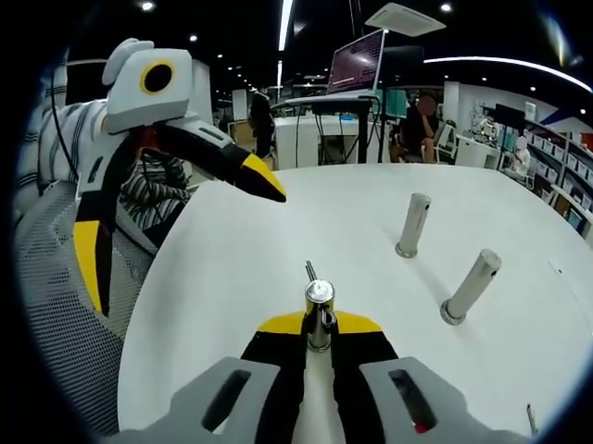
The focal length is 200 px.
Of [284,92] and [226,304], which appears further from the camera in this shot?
[284,92]

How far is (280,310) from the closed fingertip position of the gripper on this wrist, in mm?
32

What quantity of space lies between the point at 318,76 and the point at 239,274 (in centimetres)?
593.7

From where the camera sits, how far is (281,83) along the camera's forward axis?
4278 millimetres

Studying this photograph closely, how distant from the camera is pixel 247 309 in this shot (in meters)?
0.14

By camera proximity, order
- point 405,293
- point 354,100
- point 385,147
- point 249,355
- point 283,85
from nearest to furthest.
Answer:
point 249,355
point 405,293
point 354,100
point 385,147
point 283,85

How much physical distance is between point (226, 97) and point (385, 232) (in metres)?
5.51

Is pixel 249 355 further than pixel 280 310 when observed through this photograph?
No

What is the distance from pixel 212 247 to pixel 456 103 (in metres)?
6.45

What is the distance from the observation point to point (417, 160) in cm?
182.0

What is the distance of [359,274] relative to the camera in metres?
0.17

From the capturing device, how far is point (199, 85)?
9.142 feet

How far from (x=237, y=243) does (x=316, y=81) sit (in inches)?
231.18

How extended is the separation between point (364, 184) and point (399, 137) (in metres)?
2.02

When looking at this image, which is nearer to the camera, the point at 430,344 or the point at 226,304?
the point at 430,344

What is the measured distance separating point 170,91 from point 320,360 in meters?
0.22

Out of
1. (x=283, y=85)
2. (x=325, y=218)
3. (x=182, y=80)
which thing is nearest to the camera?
(x=182, y=80)

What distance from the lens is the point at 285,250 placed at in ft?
0.67

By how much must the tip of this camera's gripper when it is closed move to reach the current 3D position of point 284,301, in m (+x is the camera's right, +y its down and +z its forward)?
(-0.023, -0.002, 0.025)

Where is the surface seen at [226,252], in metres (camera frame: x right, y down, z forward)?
(-0.090, 0.029, 0.201)

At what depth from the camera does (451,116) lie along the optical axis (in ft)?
12.56

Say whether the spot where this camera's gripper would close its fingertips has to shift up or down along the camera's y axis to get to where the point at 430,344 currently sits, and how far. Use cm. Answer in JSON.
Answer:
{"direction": "down", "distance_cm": 2.5}

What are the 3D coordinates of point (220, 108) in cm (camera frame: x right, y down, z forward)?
(-225.4, -300.8, 397.8)

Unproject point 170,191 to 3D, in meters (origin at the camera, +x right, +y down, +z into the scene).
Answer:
(-0.550, -0.138, 0.631)

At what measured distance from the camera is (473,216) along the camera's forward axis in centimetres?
24.6

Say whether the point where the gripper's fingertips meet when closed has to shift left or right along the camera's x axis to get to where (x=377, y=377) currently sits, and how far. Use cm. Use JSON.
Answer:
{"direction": "right", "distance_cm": 1.8}

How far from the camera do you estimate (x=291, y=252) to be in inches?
7.86
